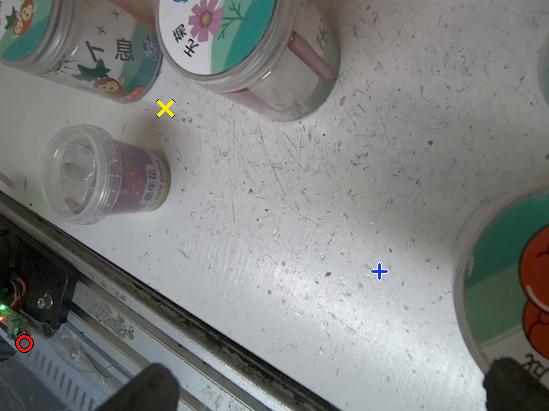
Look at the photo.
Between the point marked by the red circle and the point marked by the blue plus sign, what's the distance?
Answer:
39.3 cm
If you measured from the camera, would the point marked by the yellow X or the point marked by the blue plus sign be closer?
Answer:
The point marked by the blue plus sign
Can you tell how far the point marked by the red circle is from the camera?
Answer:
39.5 cm
